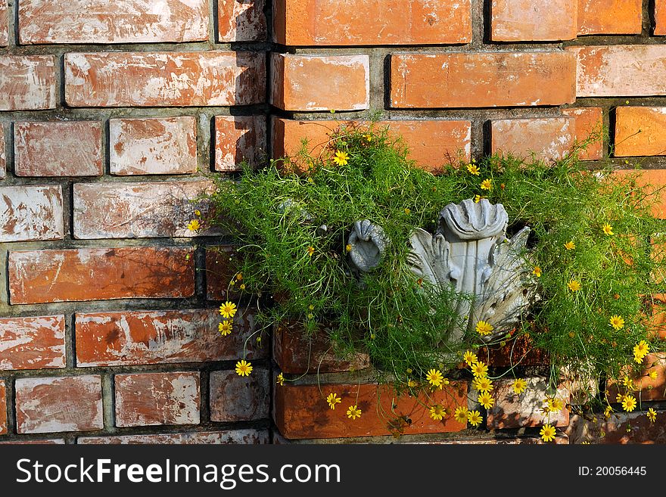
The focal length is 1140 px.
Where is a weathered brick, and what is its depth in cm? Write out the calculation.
Pixel: (412, 132)
Edge pixels: (273, 134), (470, 141)
Apparent span = √((470 − 273)² + (141 − 134)²) = 197 px
True span ≈ 20.5 cm
Distance = focal length × true span ÷ apparent span = 1140 × 20.5 ÷ 197 = 118.6 cm
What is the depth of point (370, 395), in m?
1.214
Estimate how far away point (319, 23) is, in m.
1.143
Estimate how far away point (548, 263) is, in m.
1.118
